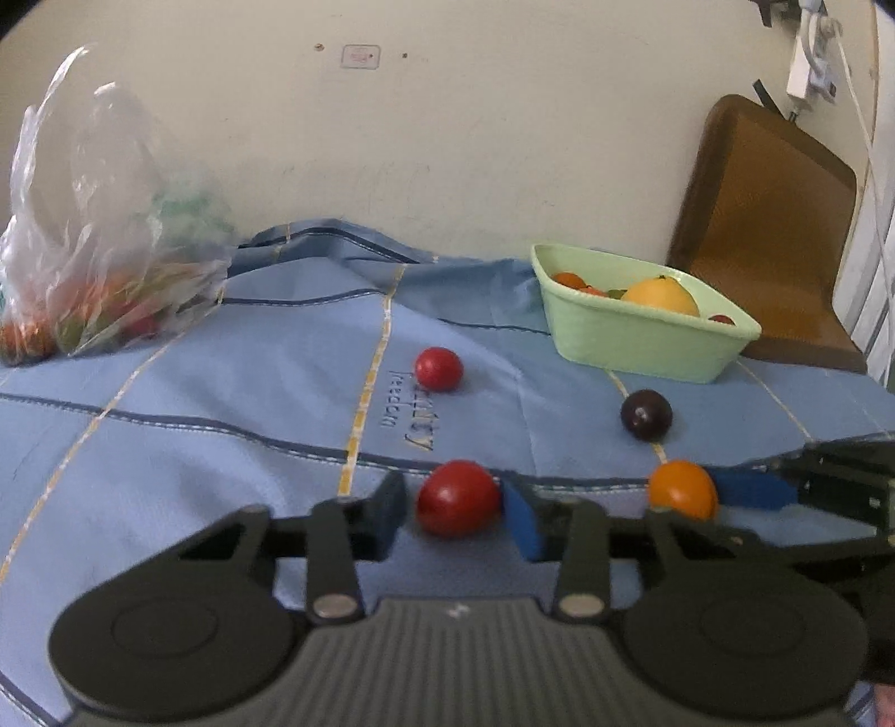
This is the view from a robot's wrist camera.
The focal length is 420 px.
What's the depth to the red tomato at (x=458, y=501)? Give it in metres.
0.141 metres
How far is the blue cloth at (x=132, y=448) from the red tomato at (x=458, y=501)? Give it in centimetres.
16.4 centimetres
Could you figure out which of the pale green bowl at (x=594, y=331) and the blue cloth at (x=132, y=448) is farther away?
the pale green bowl
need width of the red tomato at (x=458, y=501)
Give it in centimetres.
3.1 centimetres
